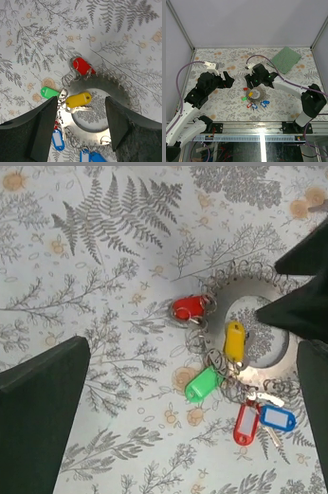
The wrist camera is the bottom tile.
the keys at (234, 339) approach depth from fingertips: 15 centimetres
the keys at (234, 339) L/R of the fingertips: right
